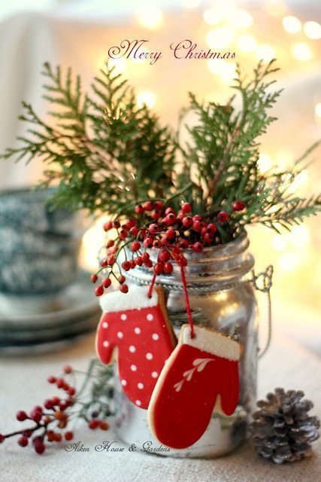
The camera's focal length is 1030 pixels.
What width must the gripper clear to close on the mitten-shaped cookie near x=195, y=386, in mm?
Somewhere near 59 millimetres.
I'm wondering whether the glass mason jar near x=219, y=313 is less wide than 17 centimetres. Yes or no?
Yes
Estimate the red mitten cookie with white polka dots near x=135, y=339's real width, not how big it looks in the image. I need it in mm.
58 millimetres or so.
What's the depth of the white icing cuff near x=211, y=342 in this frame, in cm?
The depth is 74.8 centimetres.
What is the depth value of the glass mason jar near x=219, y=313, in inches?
Around 30.0 inches.
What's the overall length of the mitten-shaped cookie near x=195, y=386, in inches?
Estimated 3.5 inches.
